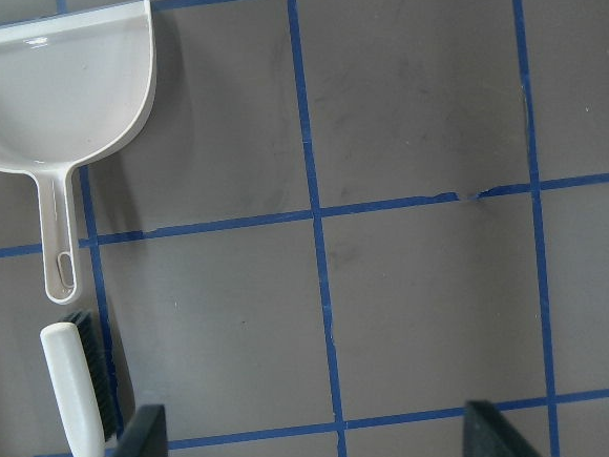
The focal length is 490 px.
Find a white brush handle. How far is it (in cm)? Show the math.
Location: (60, 339)
Opposite edges: (57, 399), (93, 390)
Size in pixels = √((93 − 57)² + (399 − 390)²) = 37 px
True size ≈ 3.9 cm
Depth = focal length × true size / size in pixels = 490 × 3.9 / 37 = 51.6 cm
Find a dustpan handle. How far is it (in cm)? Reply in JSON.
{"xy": [56, 194], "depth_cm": 47.1}
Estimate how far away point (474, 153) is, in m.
0.518
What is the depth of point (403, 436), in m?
0.540
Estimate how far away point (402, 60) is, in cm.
51.1
